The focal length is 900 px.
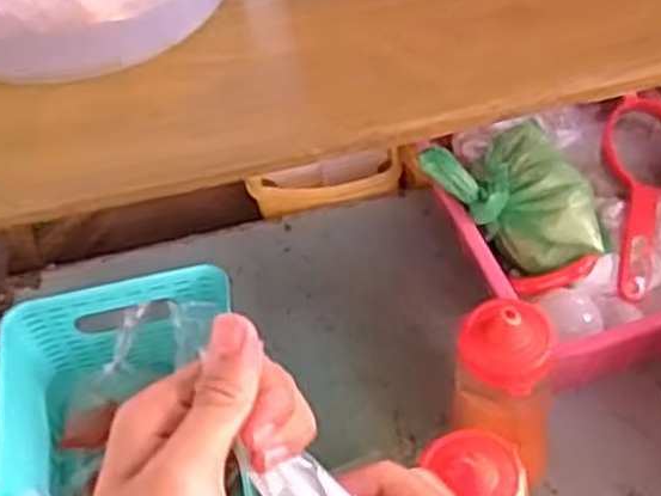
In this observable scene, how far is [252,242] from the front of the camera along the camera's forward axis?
0.84 metres

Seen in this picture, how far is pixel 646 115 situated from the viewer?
73.3 centimetres

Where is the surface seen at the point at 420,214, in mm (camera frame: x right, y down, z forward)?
(84, -31, 840)

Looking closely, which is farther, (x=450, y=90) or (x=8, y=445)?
(x=8, y=445)

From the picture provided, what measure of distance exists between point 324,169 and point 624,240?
1.083 feet

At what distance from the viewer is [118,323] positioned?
73.5 centimetres

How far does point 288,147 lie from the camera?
525mm

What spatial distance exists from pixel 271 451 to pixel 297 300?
1.538 feet

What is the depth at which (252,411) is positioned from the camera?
0.32 metres

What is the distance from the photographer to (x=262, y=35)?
1.914 ft

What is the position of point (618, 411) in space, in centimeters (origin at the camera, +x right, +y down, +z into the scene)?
(22.6, 12.9, 68.8)

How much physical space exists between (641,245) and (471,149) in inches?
6.95

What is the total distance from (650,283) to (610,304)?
3.7 centimetres

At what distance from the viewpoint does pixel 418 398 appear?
0.72 metres

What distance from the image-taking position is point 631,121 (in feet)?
2.44

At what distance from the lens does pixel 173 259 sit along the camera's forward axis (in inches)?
32.69

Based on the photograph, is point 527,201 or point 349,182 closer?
point 527,201

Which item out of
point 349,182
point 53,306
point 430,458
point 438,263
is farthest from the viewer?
point 349,182

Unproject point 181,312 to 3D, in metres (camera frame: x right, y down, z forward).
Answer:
(-0.107, 0.047, 0.679)

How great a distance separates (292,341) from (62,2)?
0.34 m

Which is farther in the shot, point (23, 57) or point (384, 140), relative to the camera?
point (23, 57)

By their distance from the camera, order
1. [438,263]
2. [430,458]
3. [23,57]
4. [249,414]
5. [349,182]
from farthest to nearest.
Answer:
[349,182]
[438,263]
[23,57]
[430,458]
[249,414]

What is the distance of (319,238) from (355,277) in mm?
58
